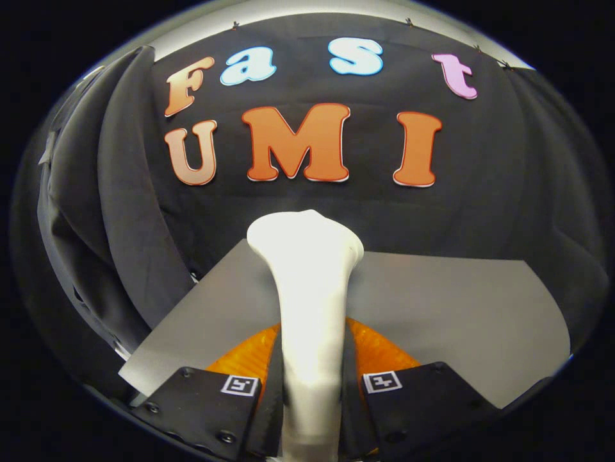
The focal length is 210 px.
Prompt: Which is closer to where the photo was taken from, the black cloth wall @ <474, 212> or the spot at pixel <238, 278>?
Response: The spot at pixel <238, 278>

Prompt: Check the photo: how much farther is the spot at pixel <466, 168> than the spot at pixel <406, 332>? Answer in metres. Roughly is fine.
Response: 0.44 m

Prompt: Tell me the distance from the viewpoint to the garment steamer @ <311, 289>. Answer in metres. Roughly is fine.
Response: 0.12 m

